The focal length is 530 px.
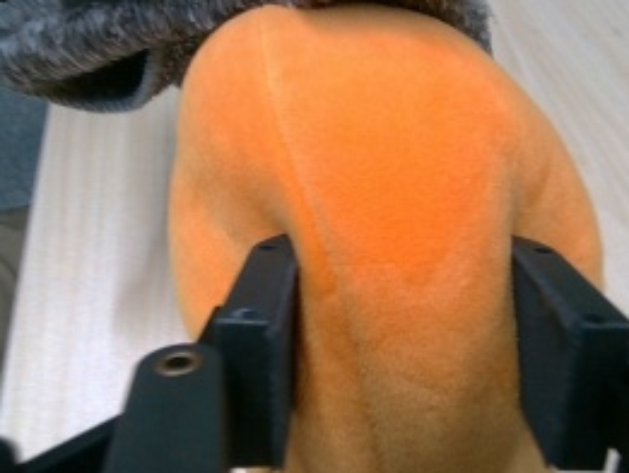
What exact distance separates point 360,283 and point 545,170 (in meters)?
0.052

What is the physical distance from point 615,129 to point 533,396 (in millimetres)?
247

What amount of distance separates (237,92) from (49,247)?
147mm

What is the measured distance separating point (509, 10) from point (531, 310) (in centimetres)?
32.4

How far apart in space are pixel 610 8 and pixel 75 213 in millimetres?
366

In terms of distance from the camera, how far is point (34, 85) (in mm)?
159

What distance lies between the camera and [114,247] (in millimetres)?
214

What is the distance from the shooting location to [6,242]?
31.6 cm

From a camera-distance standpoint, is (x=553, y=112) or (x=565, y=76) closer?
(x=553, y=112)

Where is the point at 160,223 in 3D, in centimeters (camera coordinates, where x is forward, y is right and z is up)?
(22.2, -6.4, 0.6)

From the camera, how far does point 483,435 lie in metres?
0.082

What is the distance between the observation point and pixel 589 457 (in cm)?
7.1

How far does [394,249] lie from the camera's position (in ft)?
0.278

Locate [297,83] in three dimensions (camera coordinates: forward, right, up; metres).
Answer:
(0.096, -0.003, 0.028)

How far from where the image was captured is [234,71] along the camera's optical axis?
0.336 feet

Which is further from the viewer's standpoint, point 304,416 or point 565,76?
point 565,76

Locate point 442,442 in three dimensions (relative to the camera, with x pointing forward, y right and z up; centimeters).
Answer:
(8.0, 2.0, -3.2)

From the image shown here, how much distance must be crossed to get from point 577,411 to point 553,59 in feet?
0.977

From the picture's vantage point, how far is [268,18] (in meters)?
0.111

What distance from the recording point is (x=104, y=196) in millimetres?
229

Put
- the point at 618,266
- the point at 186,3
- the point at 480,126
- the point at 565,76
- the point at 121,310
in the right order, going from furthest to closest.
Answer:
the point at 565,76 → the point at 618,266 → the point at 121,310 → the point at 186,3 → the point at 480,126

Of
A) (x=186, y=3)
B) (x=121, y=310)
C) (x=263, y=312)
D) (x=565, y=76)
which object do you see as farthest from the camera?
(x=565, y=76)

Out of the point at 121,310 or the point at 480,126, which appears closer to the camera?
the point at 480,126
